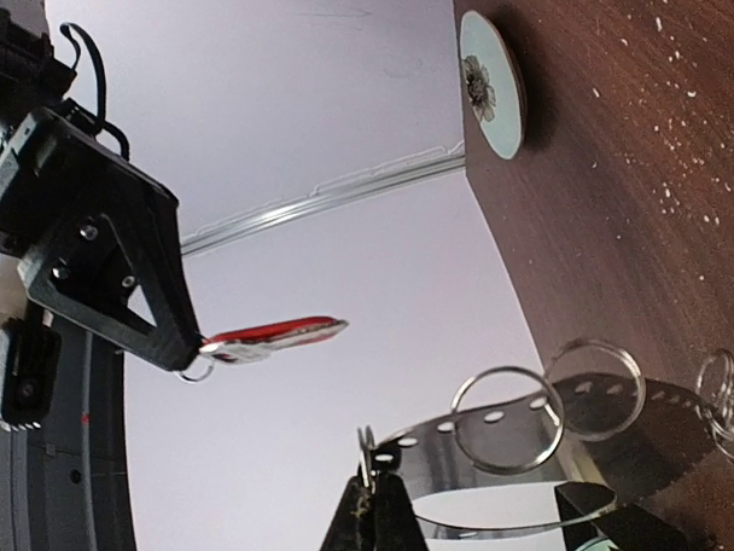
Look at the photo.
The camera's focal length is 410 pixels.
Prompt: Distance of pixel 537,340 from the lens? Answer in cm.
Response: 67.2 cm

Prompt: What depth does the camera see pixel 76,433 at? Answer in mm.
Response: 2367 mm

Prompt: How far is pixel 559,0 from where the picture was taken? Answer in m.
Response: 0.259 m

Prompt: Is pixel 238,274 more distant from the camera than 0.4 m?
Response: yes

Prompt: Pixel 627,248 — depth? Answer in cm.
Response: 29.8 cm

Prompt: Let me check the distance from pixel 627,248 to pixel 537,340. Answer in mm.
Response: 407 mm

